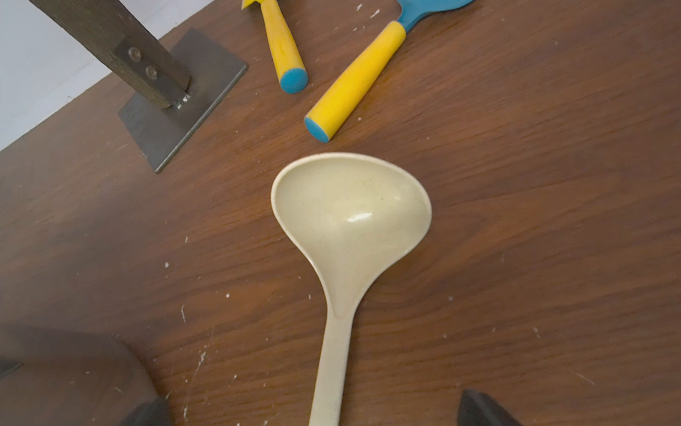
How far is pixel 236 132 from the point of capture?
1.024ft

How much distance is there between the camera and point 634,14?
0.225 metres

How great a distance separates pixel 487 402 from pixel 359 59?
9.23 inches

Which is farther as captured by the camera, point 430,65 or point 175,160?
point 175,160

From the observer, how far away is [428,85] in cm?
25.6

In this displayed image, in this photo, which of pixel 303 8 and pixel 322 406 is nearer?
pixel 322 406

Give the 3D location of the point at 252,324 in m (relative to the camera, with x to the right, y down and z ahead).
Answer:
(-0.064, 0.076, 0.232)

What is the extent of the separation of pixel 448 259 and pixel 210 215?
0.197 meters

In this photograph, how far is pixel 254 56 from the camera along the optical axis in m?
0.344

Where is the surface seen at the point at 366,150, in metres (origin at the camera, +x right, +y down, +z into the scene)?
(0.018, -0.043, 0.253)

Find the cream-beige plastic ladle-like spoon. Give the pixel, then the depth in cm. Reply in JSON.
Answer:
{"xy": [338, 340], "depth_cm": 20.2}

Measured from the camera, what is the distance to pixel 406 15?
277mm

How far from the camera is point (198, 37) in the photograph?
0.393m

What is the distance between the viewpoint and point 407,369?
190 millimetres

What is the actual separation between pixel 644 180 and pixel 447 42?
14.6 cm

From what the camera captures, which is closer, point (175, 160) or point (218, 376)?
point (218, 376)

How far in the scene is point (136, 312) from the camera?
10.82 inches

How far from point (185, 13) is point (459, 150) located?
40.9cm
